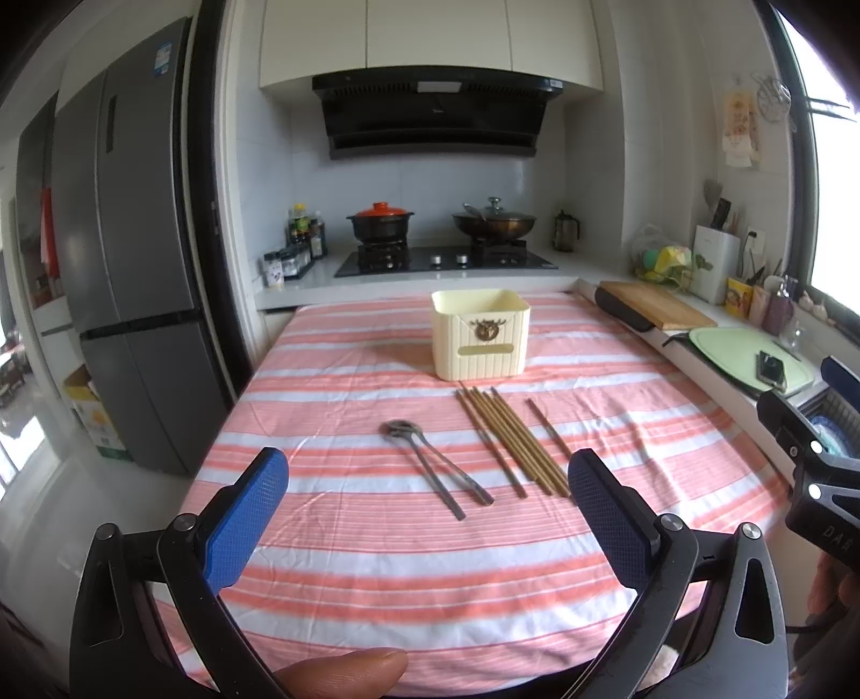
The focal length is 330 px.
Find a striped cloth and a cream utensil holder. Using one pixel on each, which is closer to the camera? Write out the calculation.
Striped cloth: at (509, 596), depth ≈ 24.0 cm
Cream utensil holder: at (479, 328), depth ≈ 52.9 cm
Depths: 24.0 < 52.9
Closer: striped cloth
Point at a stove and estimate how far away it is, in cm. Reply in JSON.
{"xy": [389, 258], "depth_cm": 114.0}
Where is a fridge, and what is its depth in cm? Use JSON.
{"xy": [177, 406], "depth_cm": 100.5}
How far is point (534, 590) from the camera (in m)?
0.24
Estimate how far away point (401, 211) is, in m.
1.11
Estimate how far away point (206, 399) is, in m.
1.00
